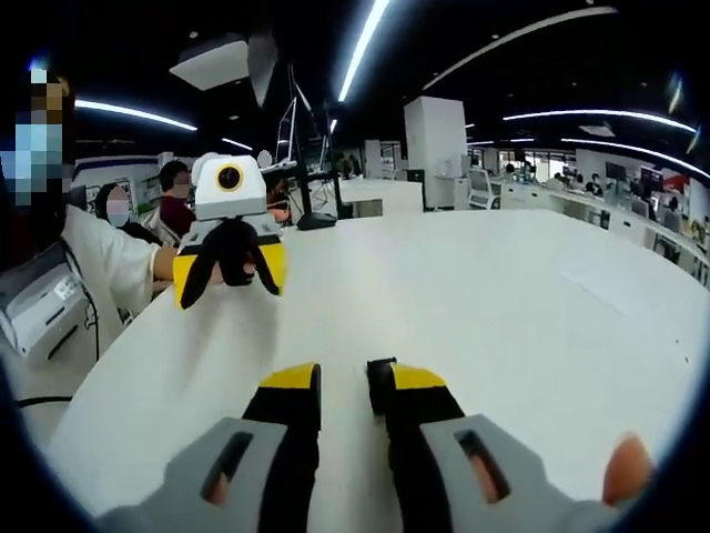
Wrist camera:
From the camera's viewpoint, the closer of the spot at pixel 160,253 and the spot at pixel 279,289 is the spot at pixel 279,289.
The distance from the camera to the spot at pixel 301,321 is 20.5 cm.
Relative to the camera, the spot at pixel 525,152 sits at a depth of 391.9 cm.
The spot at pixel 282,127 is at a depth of 87.4 cm.
